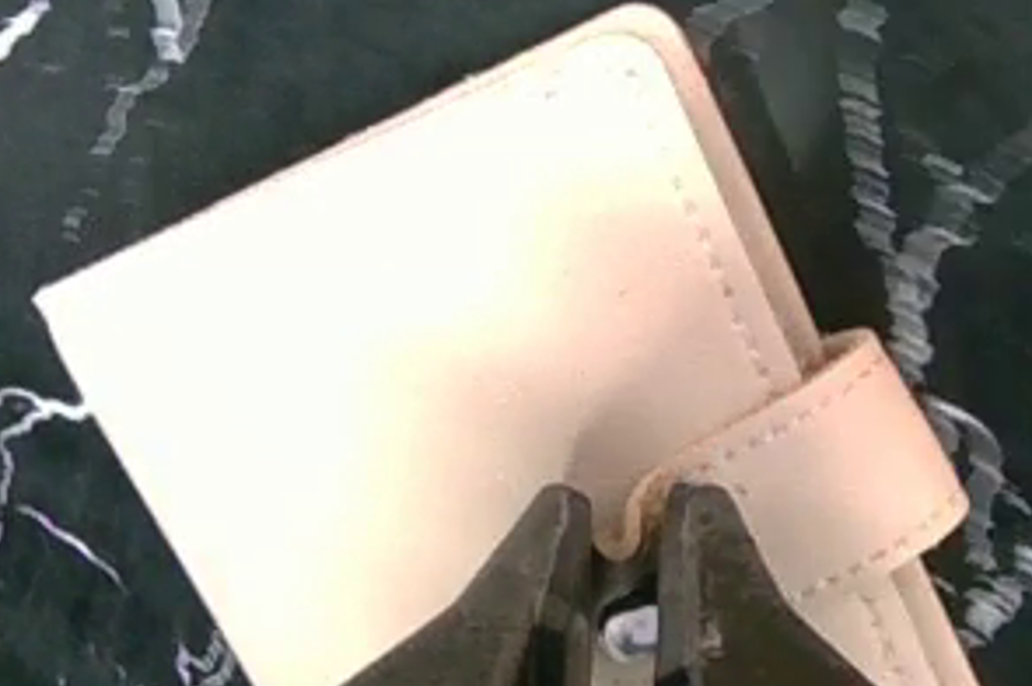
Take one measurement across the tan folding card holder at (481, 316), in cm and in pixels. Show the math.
Real size: about 8.0 cm
Edges: (237, 648), (869, 332)
Size in pixels = sqrt((869 - 237)^2 + (648 - 332)^2) = 707 px
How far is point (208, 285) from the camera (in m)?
0.16
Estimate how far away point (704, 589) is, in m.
0.11
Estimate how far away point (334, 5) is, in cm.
16.6
